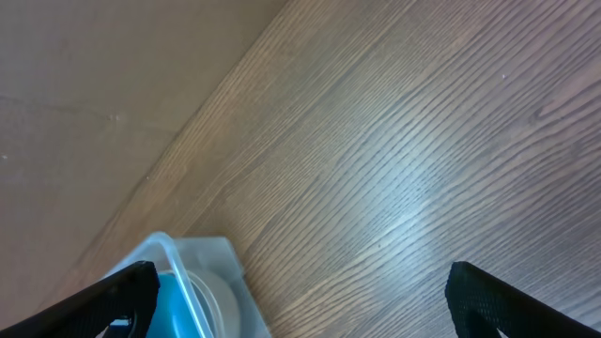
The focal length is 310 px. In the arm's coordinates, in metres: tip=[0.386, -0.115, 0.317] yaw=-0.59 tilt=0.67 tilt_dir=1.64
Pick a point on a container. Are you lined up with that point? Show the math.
Container: pixel (199, 259)
Where the gripper would land if it went straight down: (410, 214)
Offset right in the picture ~ -0.297 m
Offset up in the picture ~ -0.075 m
Picture right, in the arm's axes = (cos(yaw), sin(yaw)) = (cos(-0.59), sin(-0.59)) = (0.831, -0.556)
Picture up, in the arm's axes = (-sin(yaw), cos(yaw)) = (0.556, 0.831)
Move = offset right * picture right + offset up * picture up = -0.297 * (0.831, -0.556) + (-0.075) * (0.556, 0.831) = (-0.289, 0.103) m
Goal = tip + move = (0.386, -0.115) + (-0.289, 0.103) = (0.097, -0.012) m
Distance to move = sqrt((-0.289)**2 + 0.103**2) = 0.307 m
Lined up (within 0.02 m)? 0.307 >= 0.02, so no
